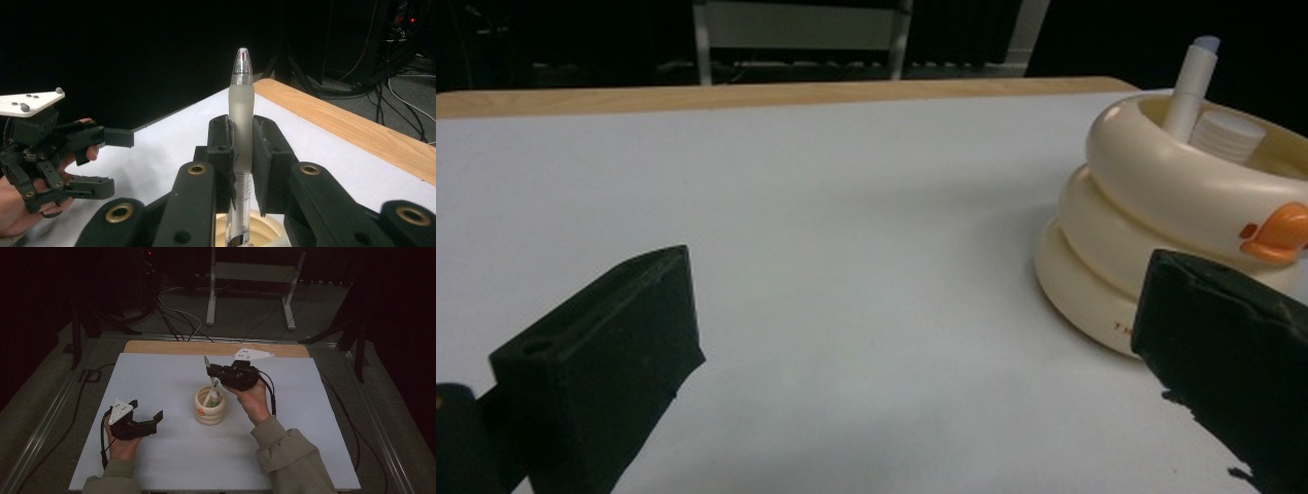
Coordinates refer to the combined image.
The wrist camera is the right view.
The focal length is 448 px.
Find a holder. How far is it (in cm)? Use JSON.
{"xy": [1156, 217], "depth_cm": 17.4}
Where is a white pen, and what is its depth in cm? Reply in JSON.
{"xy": [1191, 83], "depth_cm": 20.3}
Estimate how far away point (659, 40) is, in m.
1.591
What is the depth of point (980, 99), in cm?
45.1
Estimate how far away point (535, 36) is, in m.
1.551
